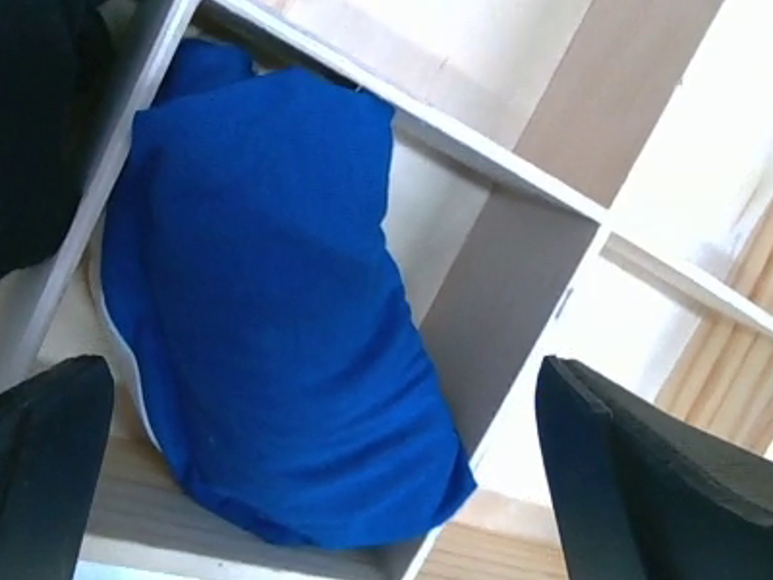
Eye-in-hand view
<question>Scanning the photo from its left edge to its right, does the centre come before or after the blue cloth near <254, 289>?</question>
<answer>After.</answer>
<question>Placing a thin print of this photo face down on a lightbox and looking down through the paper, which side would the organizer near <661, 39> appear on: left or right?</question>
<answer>Left.</answer>
